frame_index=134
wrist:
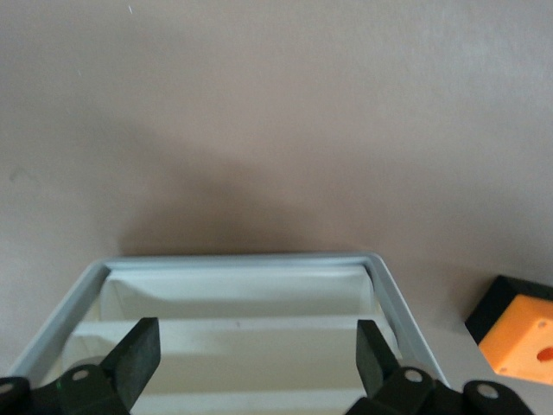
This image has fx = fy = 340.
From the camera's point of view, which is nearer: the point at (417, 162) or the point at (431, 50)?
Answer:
the point at (431, 50)
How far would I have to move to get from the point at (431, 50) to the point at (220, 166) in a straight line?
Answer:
approx. 193 mm
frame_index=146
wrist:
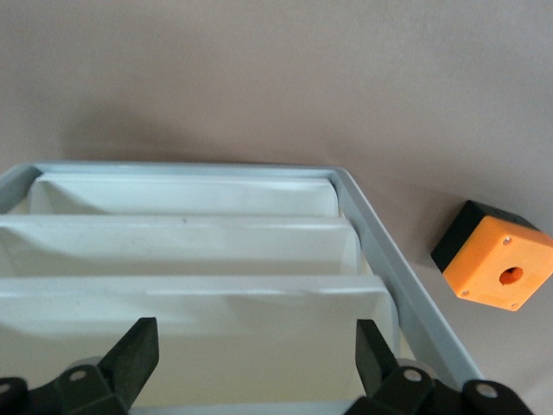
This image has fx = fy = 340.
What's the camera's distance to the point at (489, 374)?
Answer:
approx. 491 mm
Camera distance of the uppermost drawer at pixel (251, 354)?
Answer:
approx. 199 mm
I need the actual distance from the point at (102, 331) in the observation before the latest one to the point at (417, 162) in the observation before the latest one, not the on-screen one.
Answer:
approx. 298 mm
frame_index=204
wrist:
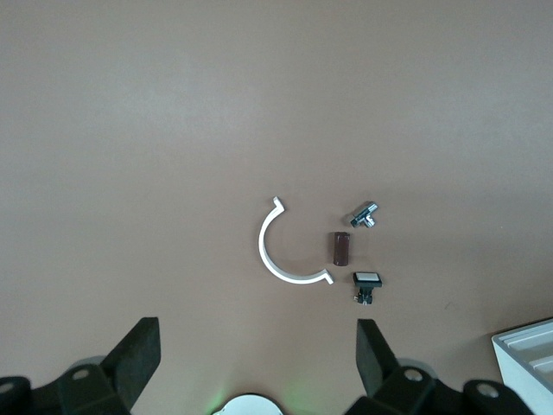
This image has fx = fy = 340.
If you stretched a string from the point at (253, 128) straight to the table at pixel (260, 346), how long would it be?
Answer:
approx. 450 mm
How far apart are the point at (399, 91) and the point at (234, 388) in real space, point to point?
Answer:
approx. 697 mm
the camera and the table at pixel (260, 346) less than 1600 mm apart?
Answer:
yes
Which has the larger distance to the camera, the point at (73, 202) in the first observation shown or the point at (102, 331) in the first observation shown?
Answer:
the point at (73, 202) in the first observation shown
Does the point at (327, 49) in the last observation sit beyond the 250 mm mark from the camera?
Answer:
yes
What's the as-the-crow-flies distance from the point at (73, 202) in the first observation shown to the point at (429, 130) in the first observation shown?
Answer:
approx. 329 mm
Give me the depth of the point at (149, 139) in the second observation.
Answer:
approx. 296 mm
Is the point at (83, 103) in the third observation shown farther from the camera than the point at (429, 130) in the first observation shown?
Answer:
yes
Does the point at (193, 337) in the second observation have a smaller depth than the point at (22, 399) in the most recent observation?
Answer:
no
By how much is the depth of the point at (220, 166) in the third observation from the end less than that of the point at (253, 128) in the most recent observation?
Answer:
324 mm
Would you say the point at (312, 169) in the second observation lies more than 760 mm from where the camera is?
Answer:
no
